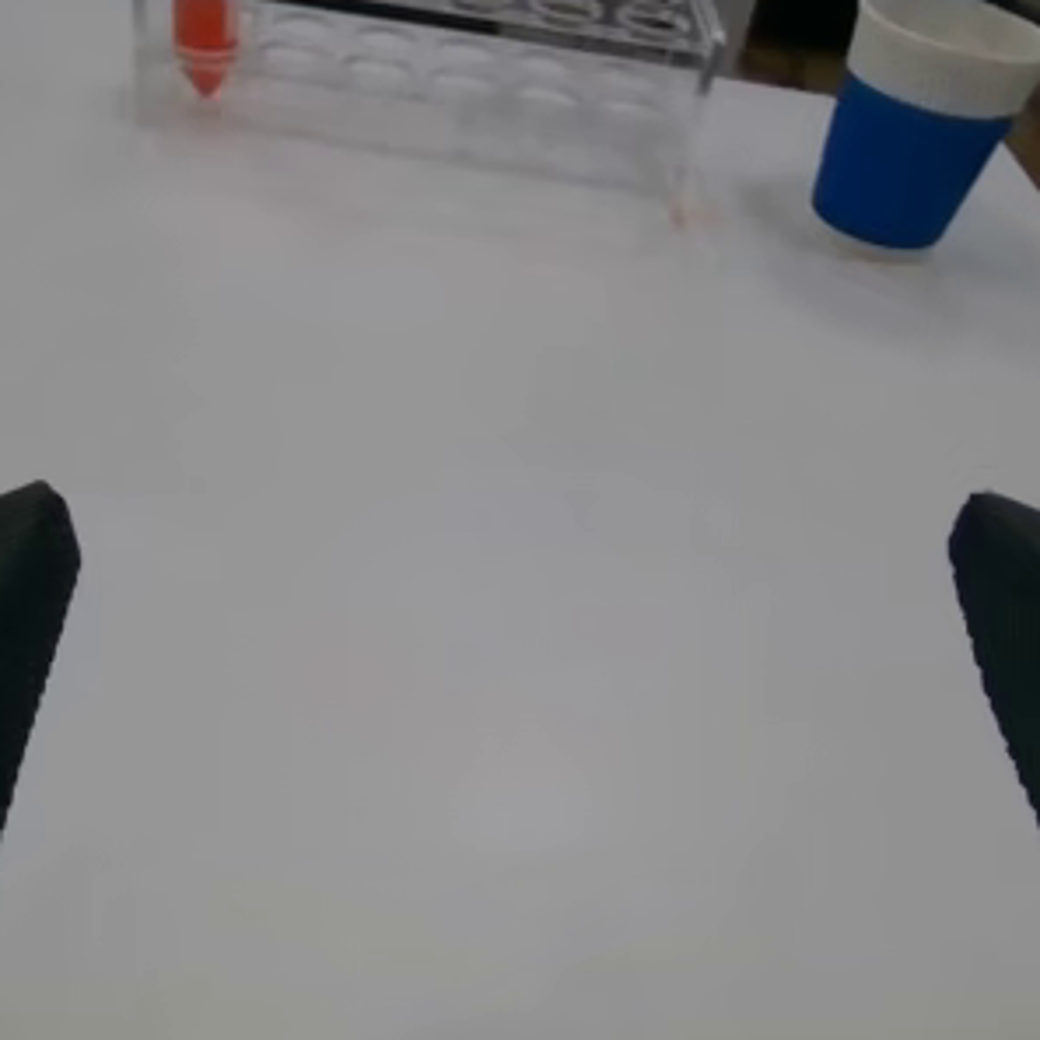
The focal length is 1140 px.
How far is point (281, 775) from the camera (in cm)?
26.7
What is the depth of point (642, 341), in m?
0.421
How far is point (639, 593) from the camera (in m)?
0.327
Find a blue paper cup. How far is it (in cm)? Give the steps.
Pixel: (947, 57)
Edges: (839, 101), (998, 141)
Size in the image = √((998 - 839)² + (141 - 101)²) = 164 px
True size ≈ 6.5 cm
Distance from the camera = focal length × true size / size in the image = 1140 × 6.5 / 164 = 45.2 cm
